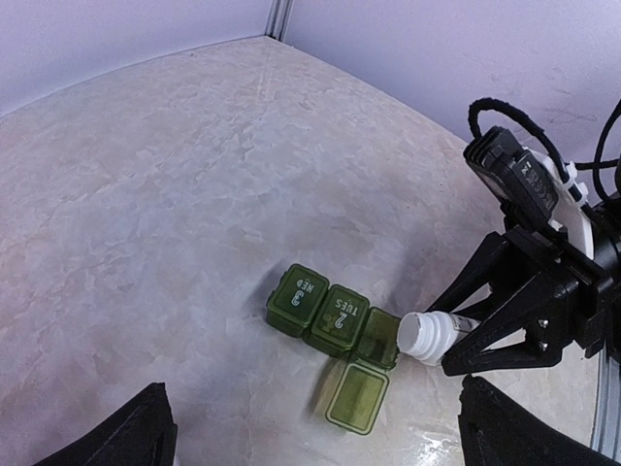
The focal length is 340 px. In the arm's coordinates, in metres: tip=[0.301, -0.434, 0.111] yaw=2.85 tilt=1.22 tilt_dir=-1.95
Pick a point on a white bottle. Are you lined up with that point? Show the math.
White bottle: pixel (428, 335)
Going straight down, the gripper lands at: (270, 446)
Gap right in the picture ≈ 0.078 m
Gap up in the picture ≈ 0.053 m
Picture right, in the arm's axes = (cos(yaw), sin(yaw)) = (cos(2.85), sin(2.85)) = (-0.958, 0.287)
Picture up, in the arm's axes = (-sin(yaw), cos(yaw)) = (-0.287, -0.958)
Move = gap right × picture right + gap up × picture up = 0.078 × (-0.958, 0.287) + 0.053 × (-0.287, -0.958) = (-0.090, -0.028) m
Target = tip + move = (0.301, -0.434) + (-0.090, -0.028) = (0.211, -0.462) m
Length of the move = √((-0.090)² + (-0.028)²) = 0.094 m
Lined up (within 0.02 m)? 0.094 ≥ 0.02, so no
